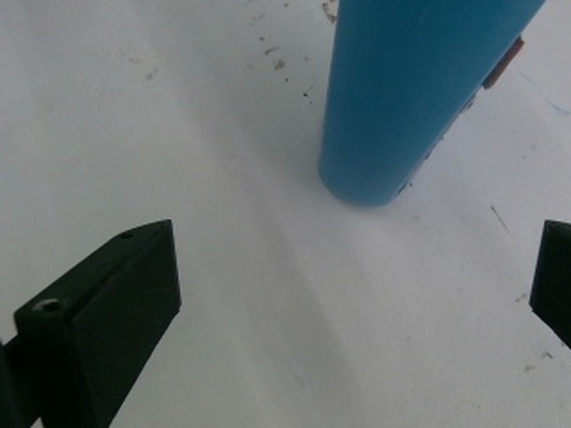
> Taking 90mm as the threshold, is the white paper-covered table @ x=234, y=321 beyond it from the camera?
Yes.
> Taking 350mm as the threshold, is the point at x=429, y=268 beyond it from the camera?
No.
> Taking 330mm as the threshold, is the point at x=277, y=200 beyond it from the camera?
No.
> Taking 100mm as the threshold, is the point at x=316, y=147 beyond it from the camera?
Yes.
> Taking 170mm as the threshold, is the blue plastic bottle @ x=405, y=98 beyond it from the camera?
No.
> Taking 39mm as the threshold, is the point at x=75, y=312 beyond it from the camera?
Yes.
